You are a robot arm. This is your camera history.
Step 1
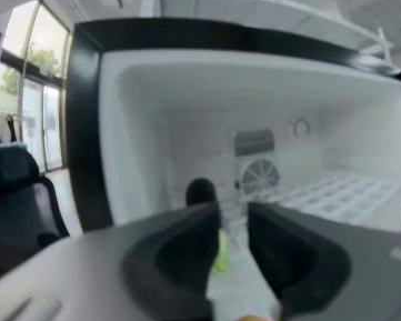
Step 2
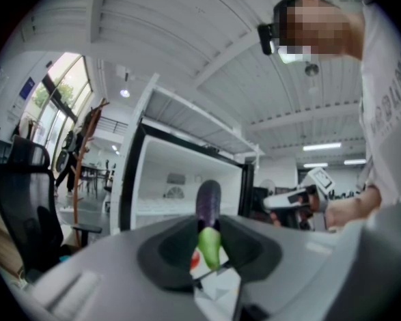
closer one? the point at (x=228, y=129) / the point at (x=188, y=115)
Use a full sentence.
Of the point at (x=228, y=129) and the point at (x=188, y=115), the lower depth value goes to the point at (x=188, y=115).

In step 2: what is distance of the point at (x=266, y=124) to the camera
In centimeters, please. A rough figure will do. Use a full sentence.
The camera sees the point at (x=266, y=124) at a depth of 232 cm.

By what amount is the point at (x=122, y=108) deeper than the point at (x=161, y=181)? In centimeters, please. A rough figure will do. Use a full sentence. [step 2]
The depth gap between the point at (x=161, y=181) and the farther point at (x=122, y=108) is 365 cm.

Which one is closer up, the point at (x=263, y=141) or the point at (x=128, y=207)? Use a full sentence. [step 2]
Of the point at (x=263, y=141) and the point at (x=128, y=207), nearest the camera position is the point at (x=128, y=207).

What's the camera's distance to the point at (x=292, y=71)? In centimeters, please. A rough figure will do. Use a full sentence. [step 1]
Looking through the camera, the point at (x=292, y=71) is about 10 cm away.

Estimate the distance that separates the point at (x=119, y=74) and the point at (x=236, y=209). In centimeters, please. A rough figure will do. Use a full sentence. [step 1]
The segment joining the point at (x=119, y=74) and the point at (x=236, y=209) has a length of 23 cm.

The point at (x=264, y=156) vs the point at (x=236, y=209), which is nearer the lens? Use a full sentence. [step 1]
Of the point at (x=264, y=156) and the point at (x=236, y=209), nearest the camera position is the point at (x=236, y=209).

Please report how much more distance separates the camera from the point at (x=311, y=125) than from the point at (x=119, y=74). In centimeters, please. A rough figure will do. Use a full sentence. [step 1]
Taking the point at (x=119, y=74) as the reference, the point at (x=311, y=125) is farther away by 25 cm.

